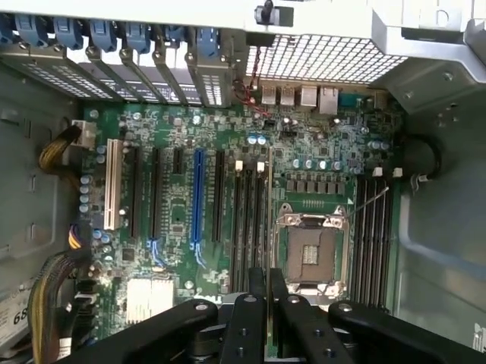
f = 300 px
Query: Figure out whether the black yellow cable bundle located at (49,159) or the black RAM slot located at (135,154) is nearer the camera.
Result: The black yellow cable bundle
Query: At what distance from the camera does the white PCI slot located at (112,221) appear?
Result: 27.9 cm
